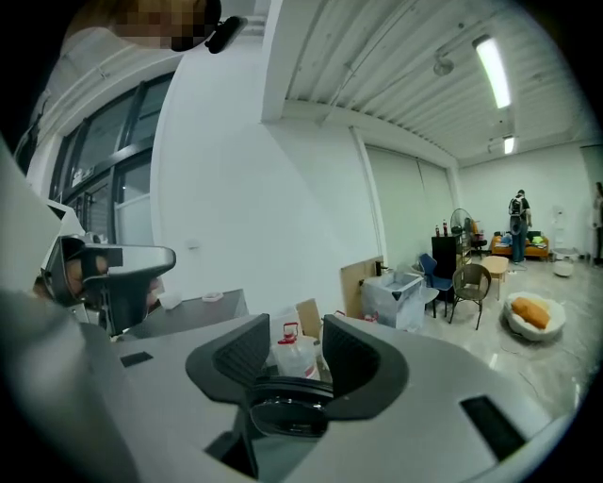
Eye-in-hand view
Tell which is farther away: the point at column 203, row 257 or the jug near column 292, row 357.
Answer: The point at column 203, row 257.
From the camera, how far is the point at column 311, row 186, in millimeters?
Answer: The depth is 1322 mm.
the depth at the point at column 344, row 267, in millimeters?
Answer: Looks like 1422 mm.
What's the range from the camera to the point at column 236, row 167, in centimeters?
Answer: 111.6 cm, roughly.
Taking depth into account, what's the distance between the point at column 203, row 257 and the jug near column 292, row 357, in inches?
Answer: 40.0 in or so.
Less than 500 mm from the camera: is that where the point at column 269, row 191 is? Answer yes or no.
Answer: No.
